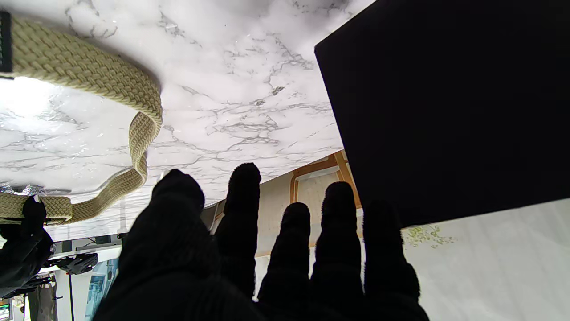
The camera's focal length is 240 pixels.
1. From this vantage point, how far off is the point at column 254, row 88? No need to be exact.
22 cm
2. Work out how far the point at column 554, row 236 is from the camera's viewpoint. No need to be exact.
38 cm
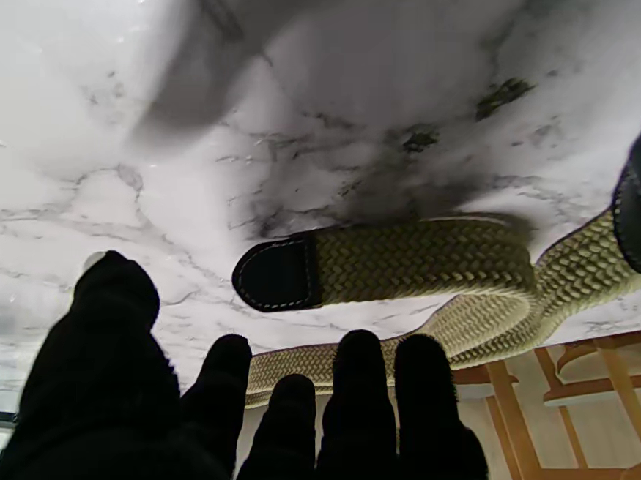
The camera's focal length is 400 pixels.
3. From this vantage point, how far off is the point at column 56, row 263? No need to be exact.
19 cm
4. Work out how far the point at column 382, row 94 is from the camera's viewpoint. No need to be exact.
12 cm
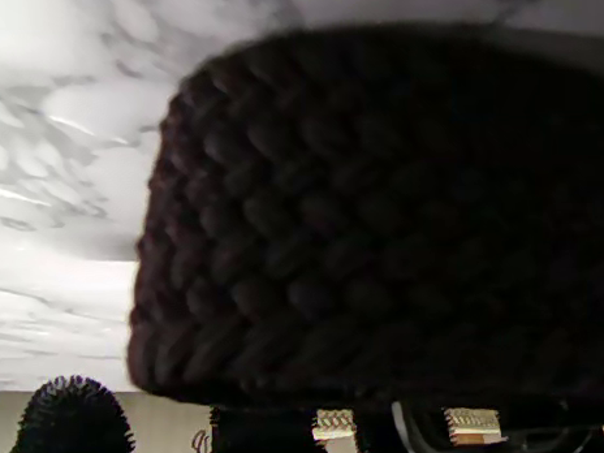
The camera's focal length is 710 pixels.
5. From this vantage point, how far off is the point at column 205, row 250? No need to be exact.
6 cm
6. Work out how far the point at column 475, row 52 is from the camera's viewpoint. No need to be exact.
6 cm
